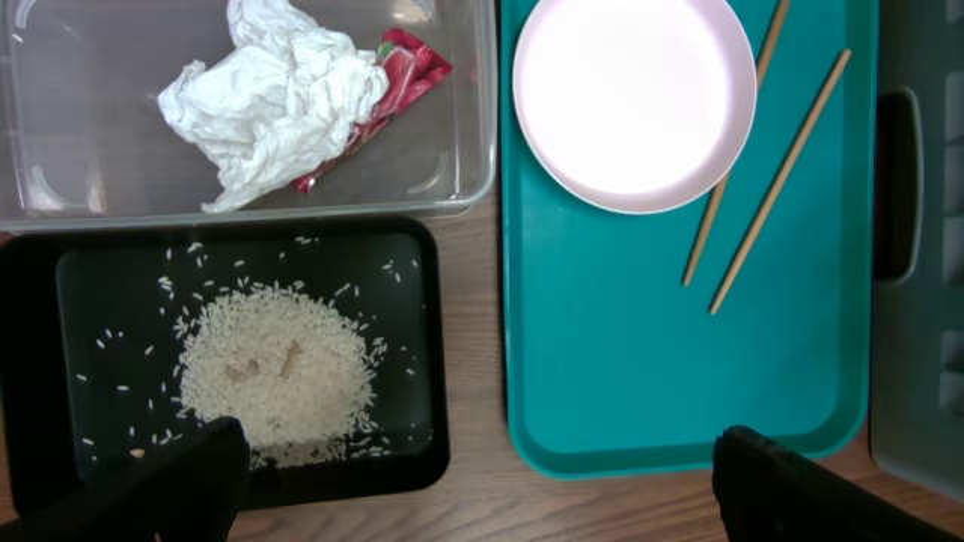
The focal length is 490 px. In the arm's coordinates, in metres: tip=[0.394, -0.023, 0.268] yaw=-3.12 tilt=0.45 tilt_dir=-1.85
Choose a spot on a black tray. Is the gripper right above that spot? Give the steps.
Black tray: pixel (82, 291)
Spot straight below the gripper: (430, 306)
Error right in the image ≈ -0.238 m
Error up in the image ≈ 0.010 m
Image right, in the arm's axes = (cos(yaw), sin(yaw)) = (cos(-3.12), sin(-3.12)) = (-1.000, -0.022)
Image up, in the arm's axes = (-sin(yaw), cos(yaw)) = (0.022, -1.000)
Move = error right * image right + error up * image up = -0.238 * (-1.000, -0.022) + 0.010 * (0.022, -1.000) = (0.238, -0.005) m
Goal = tip + move = (0.394, -0.023) + (0.238, -0.005) = (0.632, -0.028) m
Distance to move = sqrt(0.238^2 + (-0.005)^2) = 0.238 m
Lined up (within 0.02 m)? 0.238 >= 0.02, so no
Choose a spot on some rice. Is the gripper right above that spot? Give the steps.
Rice: pixel (273, 389)
Spot straight below the gripper: (430, 306)
Error right in the image ≈ -0.112 m
Error up in the image ≈ -0.061 m
Image right, in the arm's axes = (cos(yaw), sin(yaw)) = (cos(-3.12), sin(-3.12)) = (-1.000, -0.022)
Image up, in the arm's axes = (-sin(yaw), cos(yaw)) = (0.022, -1.000)
Move = error right * image right + error up * image up = -0.112 * (-1.000, -0.022) + (-0.061) * (0.022, -1.000) = (0.111, 0.063) m
Goal = tip + move = (0.394, -0.023) + (0.111, 0.063) = (0.505, 0.040) m
Distance to move = sqrt(0.111^2 + 0.063^2) = 0.128 m
Lined up (within 0.02 m)? 0.128 >= 0.02, so no
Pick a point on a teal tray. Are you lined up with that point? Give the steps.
Teal tray: pixel (640, 374)
Spot straight below the gripper: (430, 306)
Error right in the image ≈ 0.167 m
Error up in the image ≈ -0.055 m
Image right, in the arm's axes = (cos(yaw), sin(yaw)) = (cos(-3.12), sin(-3.12)) = (-1.000, -0.022)
Image up, in the arm's axes = (-sin(yaw), cos(yaw)) = (0.022, -1.000)
Move = error right * image right + error up * image up = 0.167 * (-1.000, -0.022) + (-0.055) * (0.022, -1.000) = (-0.168, 0.051) m
Goal = tip + move = (0.394, -0.023) + (-0.168, 0.051) = (0.226, 0.028) m
Distance to move = sqrt((-0.168)^2 + 0.051^2) = 0.176 m
Lined up (within 0.02 m)? 0.176 >= 0.02, so no
